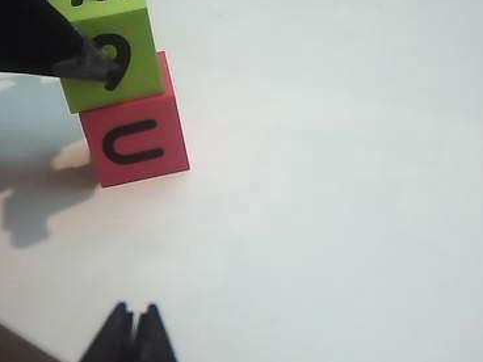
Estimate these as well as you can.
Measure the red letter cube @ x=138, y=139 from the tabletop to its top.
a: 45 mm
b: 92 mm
a
